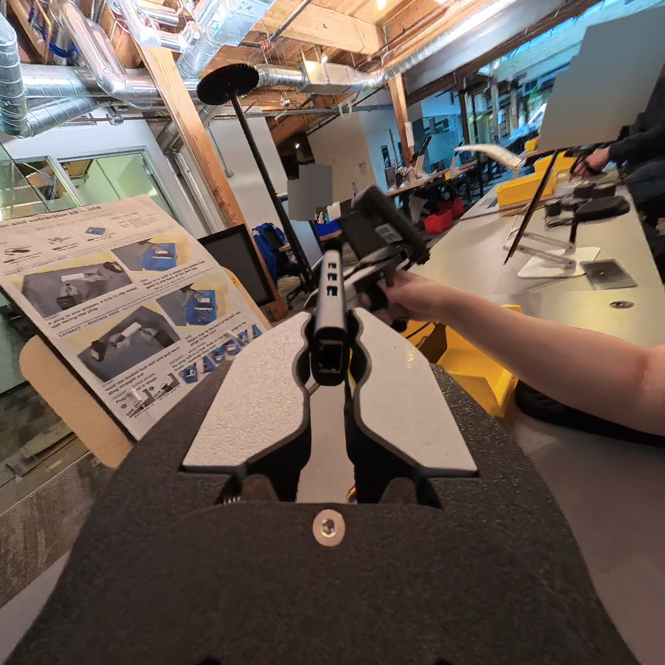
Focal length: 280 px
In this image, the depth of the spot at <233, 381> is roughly 0.086 m.
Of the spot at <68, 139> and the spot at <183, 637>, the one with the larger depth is the spot at <68, 139>.
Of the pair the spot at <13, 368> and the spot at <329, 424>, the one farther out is the spot at <13, 368>.
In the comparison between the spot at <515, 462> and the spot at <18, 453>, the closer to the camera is the spot at <515, 462>.
